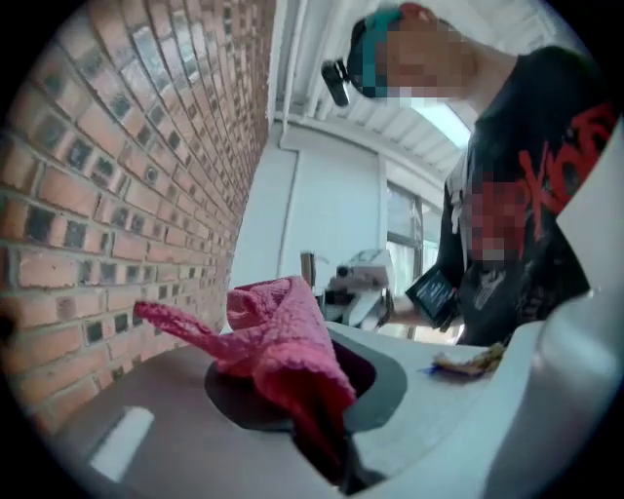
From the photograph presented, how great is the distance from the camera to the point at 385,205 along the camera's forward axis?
5.081 ft

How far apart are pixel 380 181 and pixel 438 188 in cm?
129.6

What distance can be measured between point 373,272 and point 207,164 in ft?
2.33

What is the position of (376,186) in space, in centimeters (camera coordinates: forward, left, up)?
(157.6, -71.7, 71.7)

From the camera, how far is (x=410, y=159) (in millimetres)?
1663

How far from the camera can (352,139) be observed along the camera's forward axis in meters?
1.52

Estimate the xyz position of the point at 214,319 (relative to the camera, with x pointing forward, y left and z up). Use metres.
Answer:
(0.823, 0.673, -0.480)

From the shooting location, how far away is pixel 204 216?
571mm

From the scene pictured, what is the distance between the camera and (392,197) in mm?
2043

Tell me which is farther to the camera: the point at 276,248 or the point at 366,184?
the point at 366,184

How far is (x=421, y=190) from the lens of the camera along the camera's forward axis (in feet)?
6.82

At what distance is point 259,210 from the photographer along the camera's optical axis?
4.048 ft

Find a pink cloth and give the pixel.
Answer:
(284, 343)

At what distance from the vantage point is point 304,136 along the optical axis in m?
1.44

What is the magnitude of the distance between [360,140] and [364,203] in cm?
82.4

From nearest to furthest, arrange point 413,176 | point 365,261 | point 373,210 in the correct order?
point 365,261 → point 373,210 → point 413,176

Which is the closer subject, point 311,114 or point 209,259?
point 209,259

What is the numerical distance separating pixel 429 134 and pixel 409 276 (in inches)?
78.71
